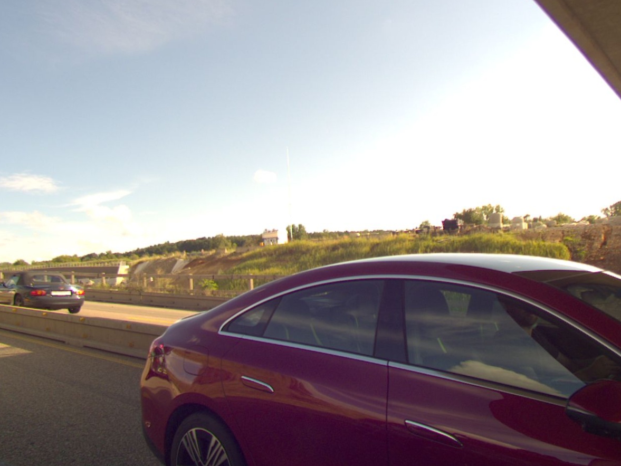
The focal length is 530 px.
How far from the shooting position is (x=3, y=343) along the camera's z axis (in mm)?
9357

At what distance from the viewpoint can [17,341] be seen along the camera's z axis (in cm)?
951

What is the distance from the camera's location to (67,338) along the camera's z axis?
9.15m

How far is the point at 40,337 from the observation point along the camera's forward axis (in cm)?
1007

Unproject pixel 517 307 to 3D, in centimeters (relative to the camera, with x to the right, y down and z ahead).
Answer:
(122, 43, 310)

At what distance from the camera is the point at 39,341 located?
31.5 feet

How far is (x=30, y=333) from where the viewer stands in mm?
10055

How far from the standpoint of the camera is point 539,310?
3064 millimetres

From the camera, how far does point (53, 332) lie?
31.7 feet

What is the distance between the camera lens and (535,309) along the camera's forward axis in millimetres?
3080
